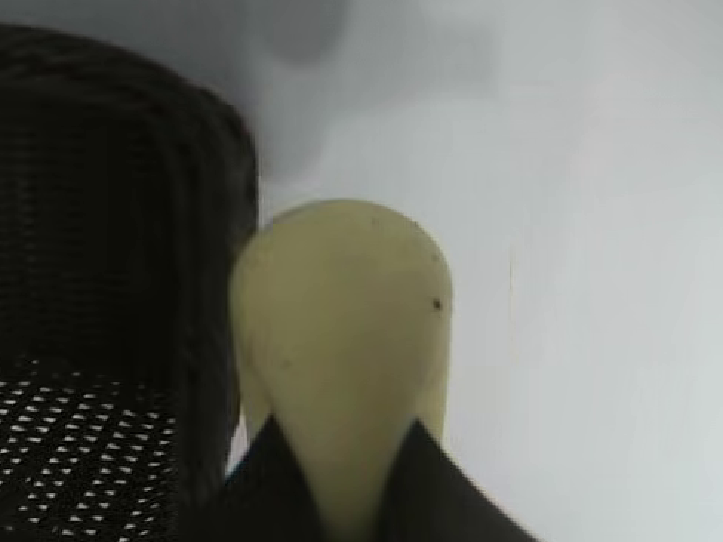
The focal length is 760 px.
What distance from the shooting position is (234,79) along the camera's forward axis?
0.284 m

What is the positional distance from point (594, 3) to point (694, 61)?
0.037m

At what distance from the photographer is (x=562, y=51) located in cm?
25.9

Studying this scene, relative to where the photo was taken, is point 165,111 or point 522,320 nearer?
point 165,111

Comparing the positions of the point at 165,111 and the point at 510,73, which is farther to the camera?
the point at 510,73

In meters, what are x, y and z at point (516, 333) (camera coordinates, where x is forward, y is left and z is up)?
(0.286, -0.057, -0.023)

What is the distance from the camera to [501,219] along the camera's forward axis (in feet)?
0.907

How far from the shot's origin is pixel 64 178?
0.306 metres

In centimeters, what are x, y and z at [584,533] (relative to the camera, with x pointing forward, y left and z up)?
(30.0, -8.4, -9.9)

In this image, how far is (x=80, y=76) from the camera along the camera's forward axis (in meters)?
0.191

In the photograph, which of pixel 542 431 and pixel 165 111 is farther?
pixel 542 431

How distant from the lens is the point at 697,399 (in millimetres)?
278

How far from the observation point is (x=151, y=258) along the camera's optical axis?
12.06 inches

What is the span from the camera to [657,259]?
0.269 metres

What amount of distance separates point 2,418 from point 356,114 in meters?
0.190

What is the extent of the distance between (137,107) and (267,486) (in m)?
0.135

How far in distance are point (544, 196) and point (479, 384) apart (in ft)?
0.248

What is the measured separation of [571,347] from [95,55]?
19.0 cm

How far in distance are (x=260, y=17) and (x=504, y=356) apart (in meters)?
0.156

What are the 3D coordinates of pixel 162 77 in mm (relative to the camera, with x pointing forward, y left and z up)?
(190, 51, 49)

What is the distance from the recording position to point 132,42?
28.9 centimetres
